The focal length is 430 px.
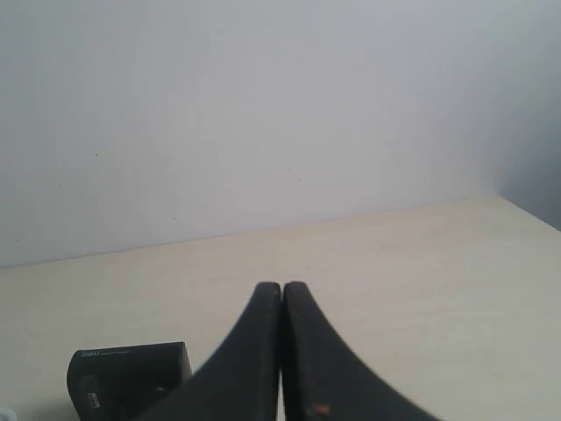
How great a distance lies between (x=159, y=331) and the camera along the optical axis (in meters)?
0.515

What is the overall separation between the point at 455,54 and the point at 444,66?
0.067ft

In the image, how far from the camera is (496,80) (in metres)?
0.652

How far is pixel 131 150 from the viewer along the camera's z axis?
659 mm

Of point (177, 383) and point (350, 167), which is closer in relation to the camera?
point (177, 383)

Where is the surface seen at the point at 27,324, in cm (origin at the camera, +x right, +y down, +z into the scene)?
(-32.6, 17.0, 56.5)

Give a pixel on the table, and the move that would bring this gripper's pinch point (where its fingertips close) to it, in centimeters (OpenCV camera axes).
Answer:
(491, 254), offset (28.3, 4.9, 46.0)

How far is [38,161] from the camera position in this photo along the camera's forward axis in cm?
65.8

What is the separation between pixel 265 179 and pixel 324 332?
611 millimetres

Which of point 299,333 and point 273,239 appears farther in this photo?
point 273,239

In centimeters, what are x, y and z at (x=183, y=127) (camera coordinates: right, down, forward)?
(-14.4, -9.9, 64.9)

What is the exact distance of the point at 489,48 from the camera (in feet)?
2.069

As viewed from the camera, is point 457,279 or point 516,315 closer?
point 516,315

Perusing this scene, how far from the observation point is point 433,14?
0.604 meters

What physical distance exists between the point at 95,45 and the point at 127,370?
0.435 metres

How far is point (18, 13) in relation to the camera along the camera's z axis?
56.6 centimetres

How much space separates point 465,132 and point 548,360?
382 mm

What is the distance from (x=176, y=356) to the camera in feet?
1.186
